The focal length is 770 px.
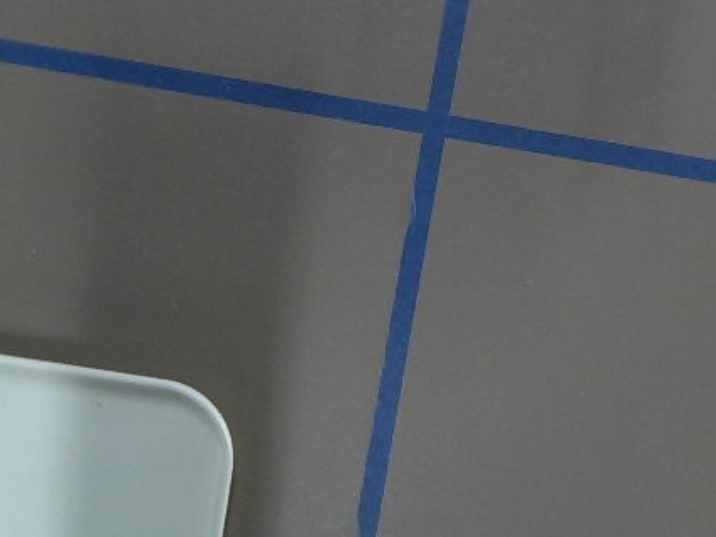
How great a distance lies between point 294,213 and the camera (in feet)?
1.134

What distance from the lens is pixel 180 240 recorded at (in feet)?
1.141

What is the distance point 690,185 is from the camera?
34.0cm

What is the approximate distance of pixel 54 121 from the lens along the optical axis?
345 millimetres

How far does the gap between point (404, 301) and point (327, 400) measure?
0.057 m

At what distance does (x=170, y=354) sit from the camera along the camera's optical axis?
35.2 centimetres

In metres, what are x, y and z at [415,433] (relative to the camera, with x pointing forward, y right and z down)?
(0.351, 0.026, 0.075)

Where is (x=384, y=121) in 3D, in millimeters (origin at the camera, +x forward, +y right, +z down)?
(341, 12, -65)

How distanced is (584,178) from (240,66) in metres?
0.160

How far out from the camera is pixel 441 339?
1.142ft

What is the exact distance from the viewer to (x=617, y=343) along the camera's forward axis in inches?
13.62

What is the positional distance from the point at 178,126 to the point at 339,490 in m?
0.178

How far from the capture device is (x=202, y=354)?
351mm

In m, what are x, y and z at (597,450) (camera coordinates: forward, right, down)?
(0.350, 0.109, 0.083)

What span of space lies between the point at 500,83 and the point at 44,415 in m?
0.250

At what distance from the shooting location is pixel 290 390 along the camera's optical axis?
0.351 metres

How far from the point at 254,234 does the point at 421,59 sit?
0.352 ft

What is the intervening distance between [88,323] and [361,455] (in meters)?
0.136
